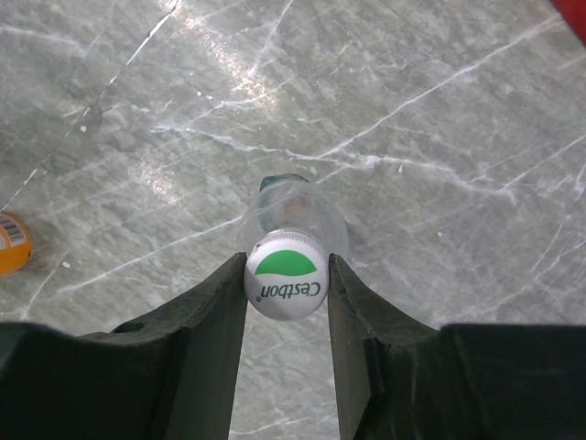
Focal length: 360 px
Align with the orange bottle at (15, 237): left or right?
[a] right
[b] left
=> [b] left
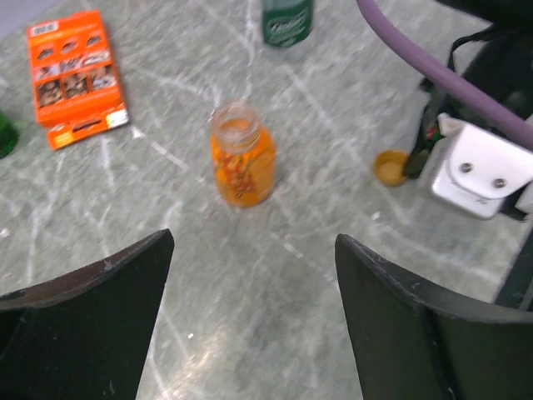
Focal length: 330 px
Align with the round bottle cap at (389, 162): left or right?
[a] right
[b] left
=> [a] right
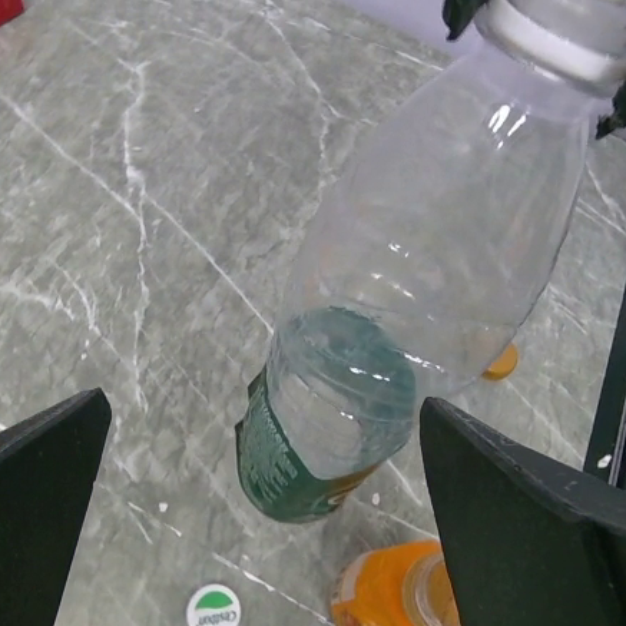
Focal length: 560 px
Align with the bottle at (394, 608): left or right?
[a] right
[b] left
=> [a] right
